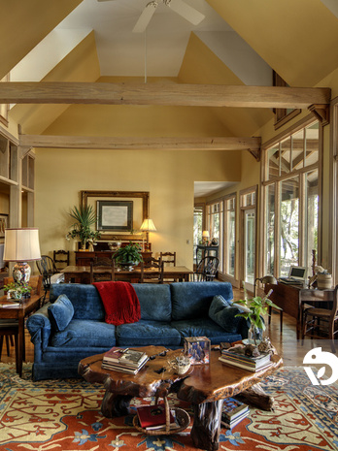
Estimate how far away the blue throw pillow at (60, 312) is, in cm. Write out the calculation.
Endpoints: (51, 323), (71, 303)
Actual span: about 28.3 cm
Span in the image = sqrt((71 - 51)^2 + (323 - 303)^2) = 28 px
Focal length: about 340 px
Depth = focal length * actual span / span in the image = 340 * 28.3 / 28 = 343.6 cm
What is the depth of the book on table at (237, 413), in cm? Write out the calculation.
Endpoints: (232, 397), (232, 429)
Actual span: about 24.1 cm
Span in the image = 429 - 397 = 32 px
Depth = focal length * actual span / span in the image = 340 * 24.1 / 32 = 256.1 cm
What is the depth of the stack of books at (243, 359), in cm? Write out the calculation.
Endpoints: (221, 352), (269, 364)
Actual span: about 37.2 cm
Span in the image = sqrt((269 - 221)^2 + (364 - 352)^2) = 49 px
Depth = focal length * actual span / span in the image = 340 * 37.2 / 49 = 258.1 cm
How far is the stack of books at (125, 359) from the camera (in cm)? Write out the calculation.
Endpoints: (103, 356), (145, 364)
Actual span: about 31.3 cm
Span in the image = sqrt((145 - 103)^2 + (364 - 356)^2) = 43 px
Depth = focal length * actual span / span in the image = 340 * 31.3 / 43 = 247.5 cm
